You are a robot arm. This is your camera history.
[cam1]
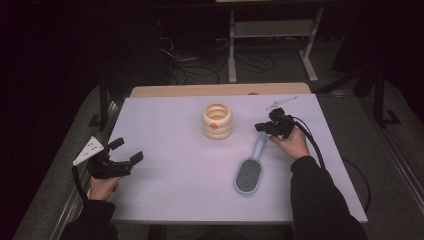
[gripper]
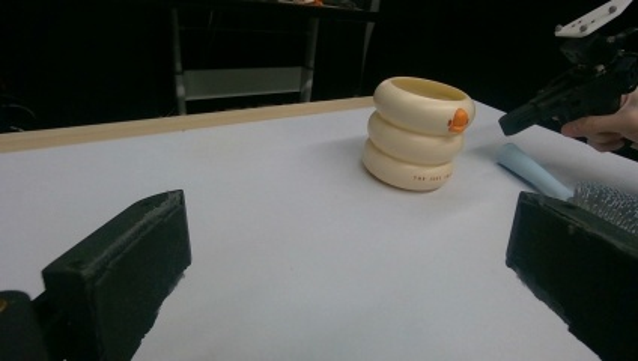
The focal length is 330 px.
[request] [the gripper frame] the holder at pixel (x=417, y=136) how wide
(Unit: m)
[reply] 0.099
